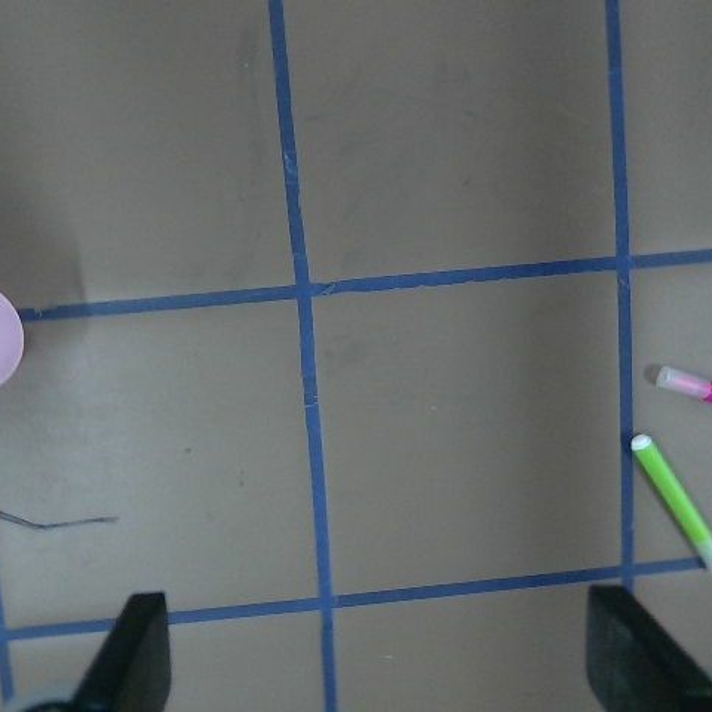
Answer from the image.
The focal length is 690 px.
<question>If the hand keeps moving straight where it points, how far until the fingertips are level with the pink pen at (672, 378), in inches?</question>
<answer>Around 14.3in</answer>
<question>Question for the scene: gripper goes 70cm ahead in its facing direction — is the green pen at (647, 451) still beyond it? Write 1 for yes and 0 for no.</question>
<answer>0</answer>
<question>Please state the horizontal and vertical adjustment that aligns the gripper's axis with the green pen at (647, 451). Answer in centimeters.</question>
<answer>23.2cm right, 5.4cm down</answer>
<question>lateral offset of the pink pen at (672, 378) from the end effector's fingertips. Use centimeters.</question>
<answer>25.1cm right</answer>
